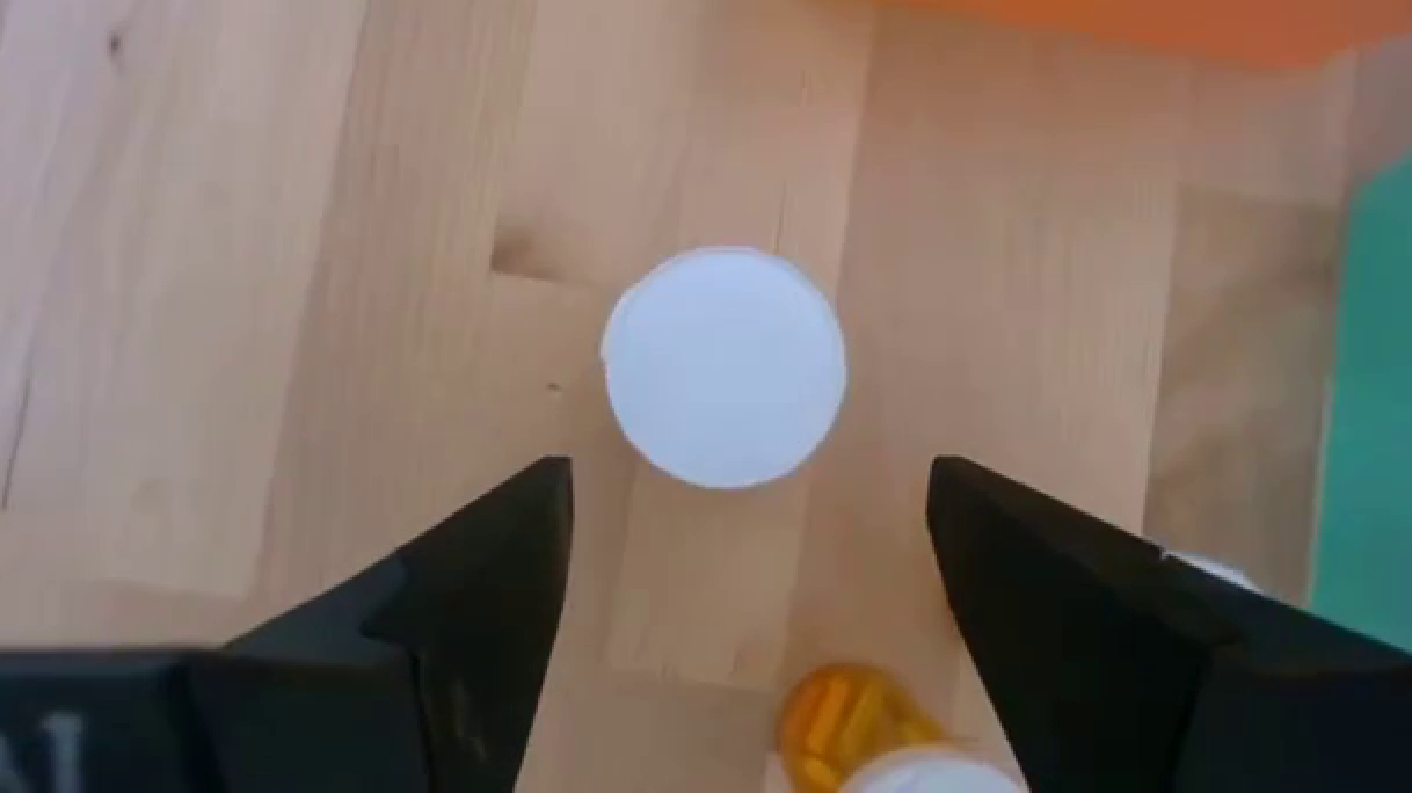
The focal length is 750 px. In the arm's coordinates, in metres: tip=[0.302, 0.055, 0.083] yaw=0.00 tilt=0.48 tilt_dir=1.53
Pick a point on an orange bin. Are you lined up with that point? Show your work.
Orange bin: pixel (1271, 12)
Spot straight below the gripper: (750, 498)
Gap right in the image ≈ 0.138 m
Gap up in the image ≈ 0.120 m
Image right, in the arm's axes = (cos(yaw), sin(yaw)) = (cos(0.00), sin(0.00)) = (1.000, 0.000)
Image up, in the arm's axes = (-sin(yaw), cos(yaw)) = (0.000, 1.000)
Move = gap right * image right + gap up * image up = 0.138 * (1.000, 0.000) + 0.120 * (0.000, 1.000) = (0.138, 0.120) m
Target = tip + move = (0.302, 0.055) + (0.138, 0.120) = (0.440, 0.175) m
Distance to move = sqrt(0.138^2 + 0.120^2) = 0.183 m
Lined up (within 0.02 m)? 0.183 >= 0.02, so no
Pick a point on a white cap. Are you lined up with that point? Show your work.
White cap: pixel (724, 348)
Spot straight below the gripper: (750, 498)
Gap right in the image ≈ -0.004 m
Gap up in the image ≈ 0.025 m
Image right, in the arm's axes = (cos(yaw), sin(yaw)) = (cos(0.00), sin(0.00)) = (1.000, 0.000)
Image up, in the arm's axes = (-sin(yaw), cos(yaw)) = (0.000, 1.000)
Move = gap right * image right + gap up * image up = -0.004 * (1.000, 0.000) + 0.025 * (0.000, 1.000) = (-0.004, 0.025) m
Target = tip + move = (0.302, 0.055) + (-0.004, 0.025) = (0.298, 0.080) m
Distance to move = sqrt((-0.004)^2 + 0.025^2) = 0.025 m
Lined up (within 0.02 m)? 0.025 >= 0.02, so no
